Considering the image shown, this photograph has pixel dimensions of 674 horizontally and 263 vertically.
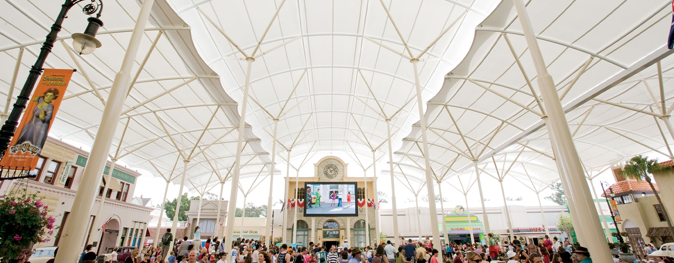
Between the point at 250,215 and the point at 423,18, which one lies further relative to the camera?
the point at 250,215

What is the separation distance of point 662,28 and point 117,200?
3760 cm

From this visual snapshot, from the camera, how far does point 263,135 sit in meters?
29.8

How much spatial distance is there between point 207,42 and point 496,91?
15761mm

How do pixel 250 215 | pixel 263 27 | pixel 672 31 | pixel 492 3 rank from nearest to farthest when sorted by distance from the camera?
pixel 672 31 → pixel 492 3 → pixel 263 27 → pixel 250 215

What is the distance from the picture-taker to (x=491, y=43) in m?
13.7

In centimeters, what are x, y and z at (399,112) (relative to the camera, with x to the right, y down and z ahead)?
(540, -162, 2523)

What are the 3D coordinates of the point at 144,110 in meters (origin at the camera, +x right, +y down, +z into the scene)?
(-13.20, -1.46, 20.08)

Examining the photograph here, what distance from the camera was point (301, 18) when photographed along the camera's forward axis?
16438 millimetres

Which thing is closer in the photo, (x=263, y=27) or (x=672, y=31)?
(x=672, y=31)

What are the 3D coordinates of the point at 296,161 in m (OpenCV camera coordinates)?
(-5.76, 4.25, 41.94)

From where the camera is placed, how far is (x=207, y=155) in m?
30.6

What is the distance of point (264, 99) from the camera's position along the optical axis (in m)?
23.3

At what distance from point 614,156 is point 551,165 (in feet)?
17.7

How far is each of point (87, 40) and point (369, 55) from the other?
16.1m

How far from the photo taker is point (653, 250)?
66.0 ft

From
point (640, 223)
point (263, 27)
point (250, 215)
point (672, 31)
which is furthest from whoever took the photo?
point (250, 215)

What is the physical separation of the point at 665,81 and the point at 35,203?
2738 centimetres

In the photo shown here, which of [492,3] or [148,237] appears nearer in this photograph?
[492,3]

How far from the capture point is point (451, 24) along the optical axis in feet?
43.1

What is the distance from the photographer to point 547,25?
12.7 m

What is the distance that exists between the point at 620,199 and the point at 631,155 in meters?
5.06

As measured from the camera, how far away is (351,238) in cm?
3284
